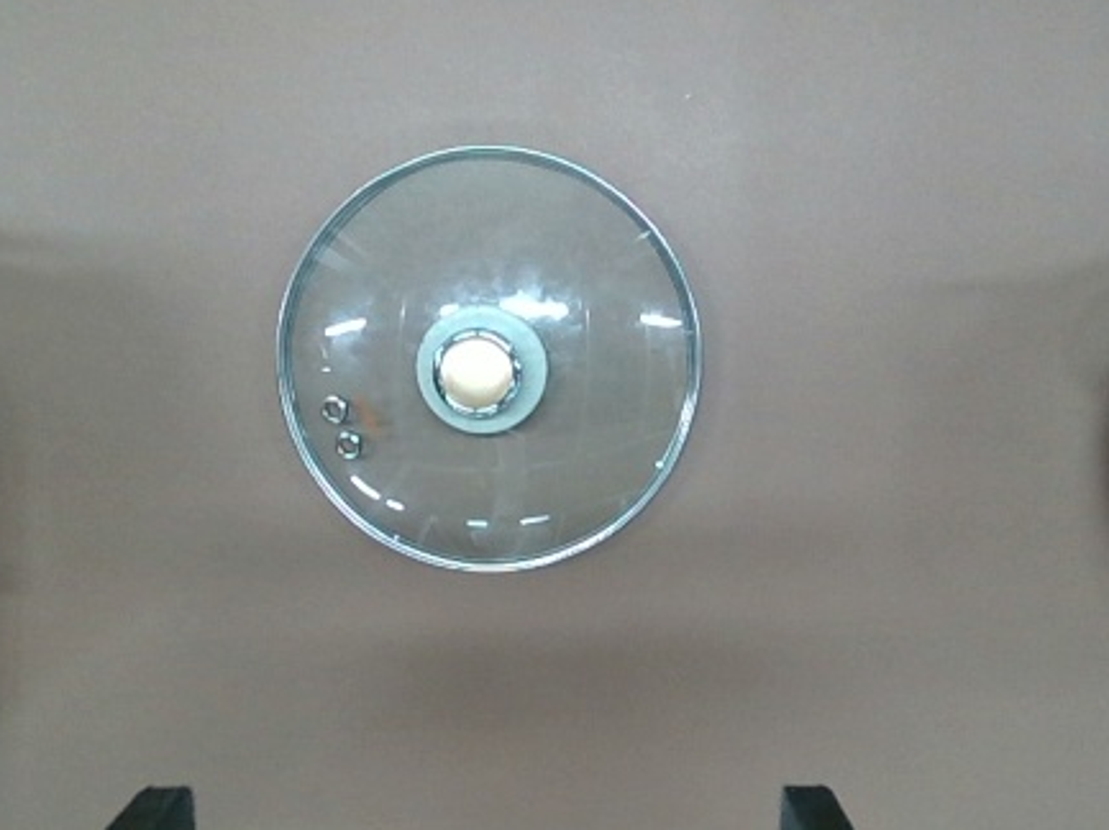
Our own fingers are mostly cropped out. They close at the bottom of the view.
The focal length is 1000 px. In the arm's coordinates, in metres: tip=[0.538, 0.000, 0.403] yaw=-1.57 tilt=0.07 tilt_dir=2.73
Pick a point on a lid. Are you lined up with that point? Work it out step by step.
Lid: pixel (490, 321)
Spot straight below the gripper: (556, 433)
Error right in the picture ≈ -0.033 m
Error up in the picture ≈ 0.065 m
Picture right, in the arm's axes = (cos(yaw), sin(yaw)) = (cos(-1.57), sin(-1.57)) = (0.001, -1.000)
Picture up, in the arm's axes = (-sin(yaw), cos(yaw)) = (1.000, 0.001)
Move = error right × picture right + error up × picture up = -0.033 × (0.001, -1.000) + 0.065 × (1.000, 0.001) = (0.065, 0.033) m
Goal = tip + move = (0.538, 0.000) + (0.065, 0.033) = (0.603, 0.033) m
Distance to move = √(0.065² + 0.033²) = 0.073 m
Lined up (within 0.02 m)? 0.073 ≥ 0.02, so no
